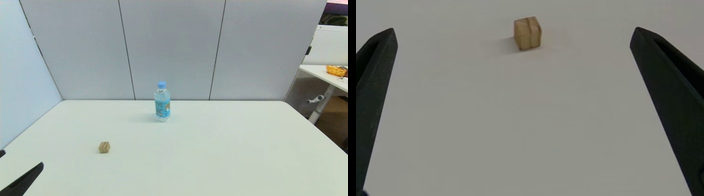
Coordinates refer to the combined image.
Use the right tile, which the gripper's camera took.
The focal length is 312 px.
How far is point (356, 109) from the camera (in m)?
0.081
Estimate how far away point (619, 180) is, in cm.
25.5
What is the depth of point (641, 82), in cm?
32.0
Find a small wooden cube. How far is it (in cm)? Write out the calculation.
Pixel: (526, 33)
Edge pixels: (523, 18), (531, 49)
Span in the image = sqrt((531 - 523)^2 + (49 - 18)^2) = 32 px
Physical span ≈ 3.6 cm
Distance from the camera = focal length * physical span / span in the image = 312 * 3.6 / 32 = 35.1 cm
